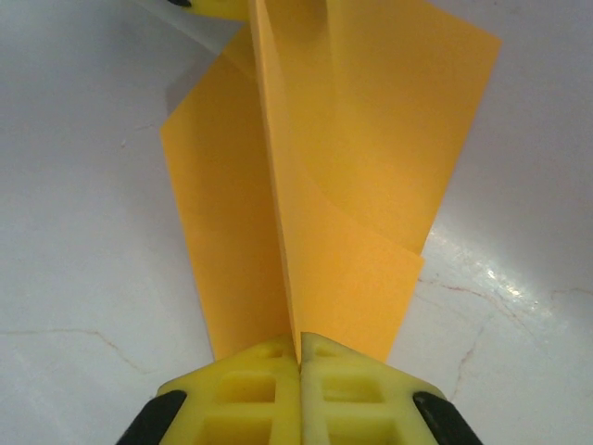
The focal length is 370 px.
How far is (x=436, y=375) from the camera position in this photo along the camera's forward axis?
0.10 m

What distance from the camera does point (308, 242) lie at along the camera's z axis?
0.377 feet

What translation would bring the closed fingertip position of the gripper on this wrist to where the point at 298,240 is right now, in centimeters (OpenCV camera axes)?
(0.0, -2.8, 2.0)

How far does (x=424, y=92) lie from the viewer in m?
0.14

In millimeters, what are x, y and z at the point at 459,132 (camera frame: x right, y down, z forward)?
(61, -34, 135)

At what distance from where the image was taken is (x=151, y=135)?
130 mm

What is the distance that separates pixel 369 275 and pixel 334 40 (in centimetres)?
9.5

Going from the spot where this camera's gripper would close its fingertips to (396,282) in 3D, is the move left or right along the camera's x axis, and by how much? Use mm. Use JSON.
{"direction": "right", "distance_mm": 30}

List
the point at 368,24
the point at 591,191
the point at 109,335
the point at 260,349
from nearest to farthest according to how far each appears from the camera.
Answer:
the point at 260,349
the point at 109,335
the point at 591,191
the point at 368,24

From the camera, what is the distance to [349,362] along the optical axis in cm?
7.5

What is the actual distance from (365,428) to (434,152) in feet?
0.33

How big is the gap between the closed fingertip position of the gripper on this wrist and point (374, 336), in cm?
2.6

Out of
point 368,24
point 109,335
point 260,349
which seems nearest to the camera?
point 260,349

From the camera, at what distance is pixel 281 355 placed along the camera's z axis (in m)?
0.08

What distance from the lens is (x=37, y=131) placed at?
0.13 meters

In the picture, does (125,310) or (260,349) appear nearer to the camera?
(260,349)

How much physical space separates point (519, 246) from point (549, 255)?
0.01 metres

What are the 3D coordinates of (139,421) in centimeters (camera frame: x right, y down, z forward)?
(-2.4, 3.1, 5.6)

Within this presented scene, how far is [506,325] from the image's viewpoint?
111mm

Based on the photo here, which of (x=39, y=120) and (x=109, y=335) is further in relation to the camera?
(x=39, y=120)

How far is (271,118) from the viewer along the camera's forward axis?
0.408ft

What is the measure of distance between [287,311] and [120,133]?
0.09m

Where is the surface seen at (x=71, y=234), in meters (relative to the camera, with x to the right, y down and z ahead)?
(-0.072, 0.004, 0.116)

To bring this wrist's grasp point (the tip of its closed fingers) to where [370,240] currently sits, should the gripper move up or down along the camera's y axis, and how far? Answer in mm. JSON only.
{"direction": "up", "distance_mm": 28}

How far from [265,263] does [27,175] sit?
0.287ft

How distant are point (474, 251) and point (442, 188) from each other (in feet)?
0.08

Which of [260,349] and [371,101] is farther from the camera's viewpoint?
[371,101]
